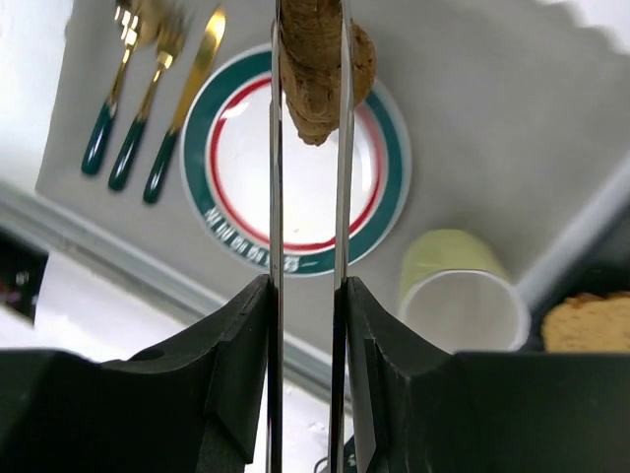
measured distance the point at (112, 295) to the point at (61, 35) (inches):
10.6
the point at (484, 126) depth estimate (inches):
12.4
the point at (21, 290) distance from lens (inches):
18.2
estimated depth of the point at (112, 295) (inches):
17.4
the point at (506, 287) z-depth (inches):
9.6
